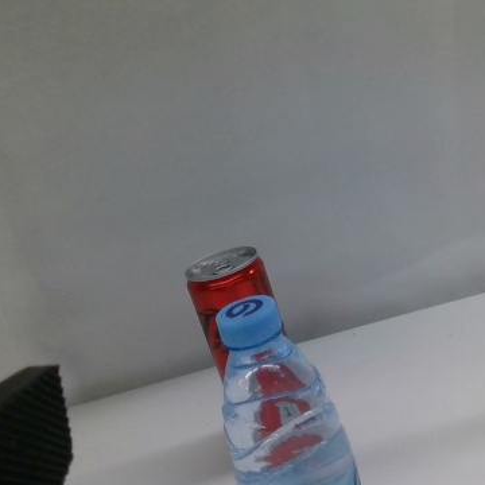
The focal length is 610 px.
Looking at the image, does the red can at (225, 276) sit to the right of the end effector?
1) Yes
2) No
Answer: 2) No
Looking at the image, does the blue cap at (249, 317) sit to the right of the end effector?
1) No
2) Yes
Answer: 1) No
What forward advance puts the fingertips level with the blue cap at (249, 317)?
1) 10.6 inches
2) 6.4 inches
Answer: 2) 6.4 inches
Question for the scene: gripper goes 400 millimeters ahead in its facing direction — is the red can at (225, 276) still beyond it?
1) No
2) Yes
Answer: 1) No
